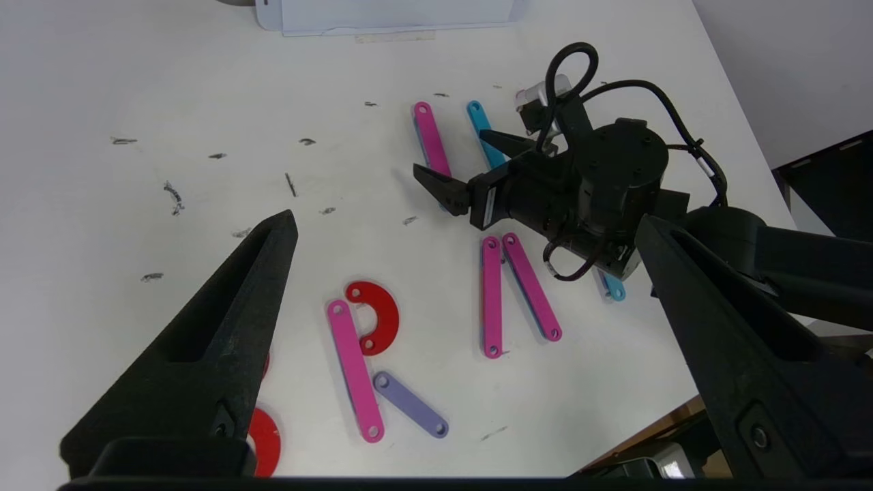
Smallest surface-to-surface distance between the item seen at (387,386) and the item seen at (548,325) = 0.14 metres
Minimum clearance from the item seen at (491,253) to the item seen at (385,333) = 0.09 metres
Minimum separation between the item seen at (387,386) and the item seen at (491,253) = 0.08 metres
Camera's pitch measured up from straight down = 26°
